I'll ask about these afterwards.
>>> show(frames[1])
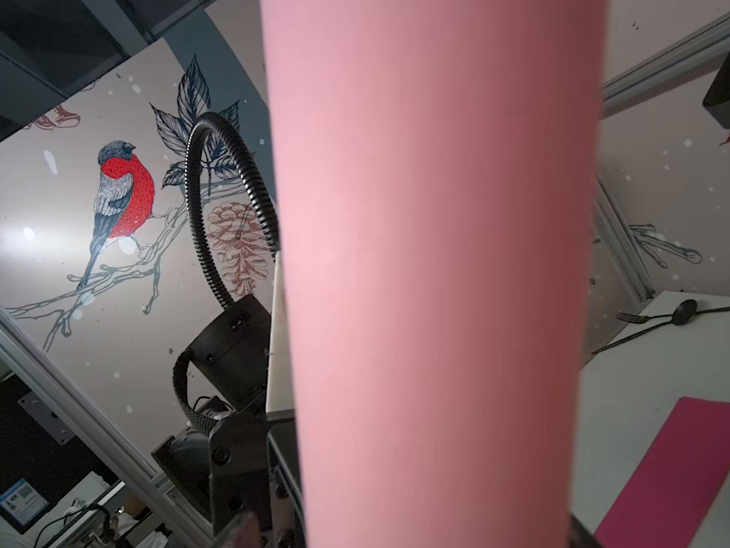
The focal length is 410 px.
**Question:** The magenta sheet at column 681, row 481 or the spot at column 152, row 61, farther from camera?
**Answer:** the spot at column 152, row 61

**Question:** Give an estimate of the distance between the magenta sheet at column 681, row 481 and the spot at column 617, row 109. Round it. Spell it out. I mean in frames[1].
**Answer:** fifty-nine centimetres

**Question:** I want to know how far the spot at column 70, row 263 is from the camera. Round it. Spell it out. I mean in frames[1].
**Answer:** seventy-four centimetres

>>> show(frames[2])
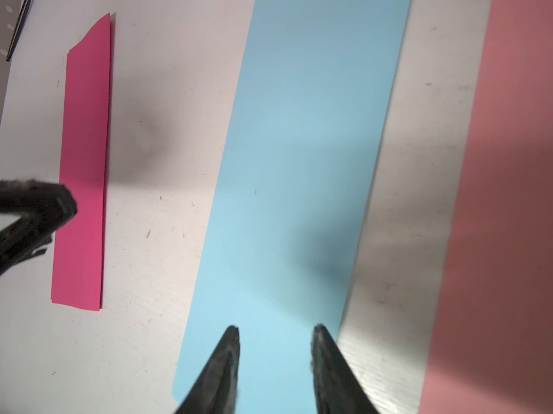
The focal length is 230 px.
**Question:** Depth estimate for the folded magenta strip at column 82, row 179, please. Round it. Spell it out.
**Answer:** twenty-six centimetres

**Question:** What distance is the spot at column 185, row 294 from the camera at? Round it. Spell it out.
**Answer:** eighteen centimetres

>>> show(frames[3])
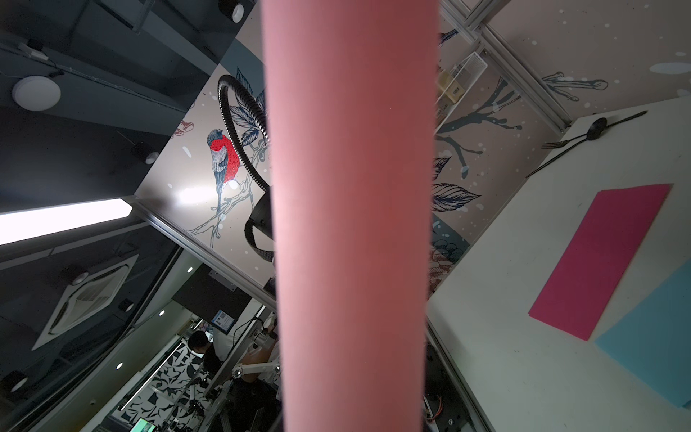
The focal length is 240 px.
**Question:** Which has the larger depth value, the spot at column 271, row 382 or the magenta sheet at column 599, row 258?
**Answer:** the spot at column 271, row 382

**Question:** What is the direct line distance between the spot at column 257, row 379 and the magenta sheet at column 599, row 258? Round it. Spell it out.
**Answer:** sixty-one centimetres

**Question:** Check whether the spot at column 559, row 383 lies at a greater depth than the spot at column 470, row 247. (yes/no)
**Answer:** no

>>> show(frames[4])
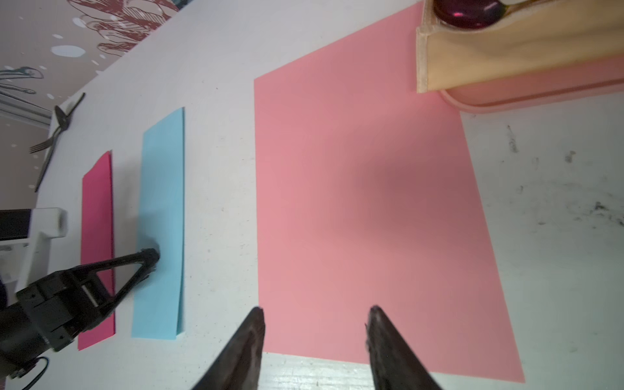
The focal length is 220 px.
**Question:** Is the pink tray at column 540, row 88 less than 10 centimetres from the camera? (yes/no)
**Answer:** no

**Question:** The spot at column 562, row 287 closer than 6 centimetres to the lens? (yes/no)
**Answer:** no

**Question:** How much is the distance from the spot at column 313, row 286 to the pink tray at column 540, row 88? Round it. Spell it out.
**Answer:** twenty-three centimetres

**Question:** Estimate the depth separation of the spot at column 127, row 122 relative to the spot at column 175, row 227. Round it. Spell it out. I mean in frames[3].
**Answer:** one hundred sixty-five centimetres

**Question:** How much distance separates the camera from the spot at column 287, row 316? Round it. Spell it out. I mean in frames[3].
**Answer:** eight centimetres

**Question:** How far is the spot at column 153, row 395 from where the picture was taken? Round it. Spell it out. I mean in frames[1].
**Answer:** seventy-seven centimetres

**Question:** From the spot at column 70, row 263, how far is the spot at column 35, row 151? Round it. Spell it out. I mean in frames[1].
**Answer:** eighteen centimetres

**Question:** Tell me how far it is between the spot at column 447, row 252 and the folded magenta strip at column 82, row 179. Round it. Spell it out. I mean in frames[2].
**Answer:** thirty-three centimetres

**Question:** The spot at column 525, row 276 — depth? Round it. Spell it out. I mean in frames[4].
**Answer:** fifteen centimetres

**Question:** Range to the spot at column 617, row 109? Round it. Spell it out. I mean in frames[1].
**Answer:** seventy-two centimetres

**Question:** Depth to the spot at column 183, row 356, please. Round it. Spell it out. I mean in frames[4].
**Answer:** twenty-six centimetres

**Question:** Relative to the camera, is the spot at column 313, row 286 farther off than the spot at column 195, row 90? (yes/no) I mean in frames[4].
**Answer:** no

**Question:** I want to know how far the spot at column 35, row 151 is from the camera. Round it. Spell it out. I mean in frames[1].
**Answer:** seventy-three centimetres

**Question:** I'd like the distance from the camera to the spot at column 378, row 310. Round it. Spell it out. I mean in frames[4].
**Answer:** eight centimetres

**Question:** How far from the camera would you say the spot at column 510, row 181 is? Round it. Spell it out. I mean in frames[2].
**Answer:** ten centimetres

